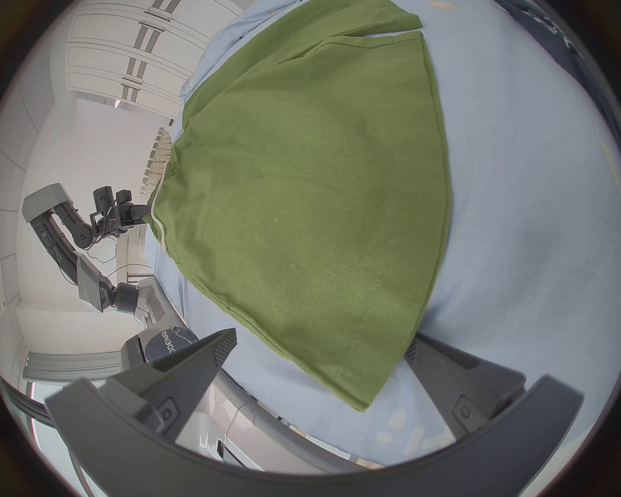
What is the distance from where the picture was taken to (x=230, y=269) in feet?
0.447

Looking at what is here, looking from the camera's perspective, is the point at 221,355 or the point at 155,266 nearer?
the point at 221,355

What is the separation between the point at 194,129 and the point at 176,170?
148 mm

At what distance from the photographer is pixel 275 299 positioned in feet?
0.356

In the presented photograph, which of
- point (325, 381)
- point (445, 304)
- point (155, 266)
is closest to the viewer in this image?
point (445, 304)

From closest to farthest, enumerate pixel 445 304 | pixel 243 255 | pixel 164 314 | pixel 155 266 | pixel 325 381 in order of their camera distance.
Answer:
1. pixel 445 304
2. pixel 325 381
3. pixel 243 255
4. pixel 164 314
5. pixel 155 266

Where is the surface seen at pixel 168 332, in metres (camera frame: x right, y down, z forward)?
(-0.220, 0.131, 0.198)

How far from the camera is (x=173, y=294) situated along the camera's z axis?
26.3cm

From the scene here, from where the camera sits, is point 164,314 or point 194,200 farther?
point 164,314

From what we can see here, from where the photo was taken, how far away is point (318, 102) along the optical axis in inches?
3.52

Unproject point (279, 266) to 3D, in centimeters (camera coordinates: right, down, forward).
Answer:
(-2.0, 1.2, 11.0)

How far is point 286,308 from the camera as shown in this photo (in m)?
0.104

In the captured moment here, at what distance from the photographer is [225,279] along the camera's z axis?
140 millimetres

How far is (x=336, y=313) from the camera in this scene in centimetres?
8.7

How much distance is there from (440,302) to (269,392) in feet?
0.495

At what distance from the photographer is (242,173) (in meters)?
0.141

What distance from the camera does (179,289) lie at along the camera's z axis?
23.7 cm

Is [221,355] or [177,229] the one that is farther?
[177,229]

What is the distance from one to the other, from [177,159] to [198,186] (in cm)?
18.6

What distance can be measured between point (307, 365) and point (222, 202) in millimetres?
159

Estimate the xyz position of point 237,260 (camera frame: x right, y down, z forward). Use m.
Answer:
(-0.060, 0.010, 0.134)

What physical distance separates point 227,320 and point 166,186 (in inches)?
11.88

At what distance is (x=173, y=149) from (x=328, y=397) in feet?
1.456
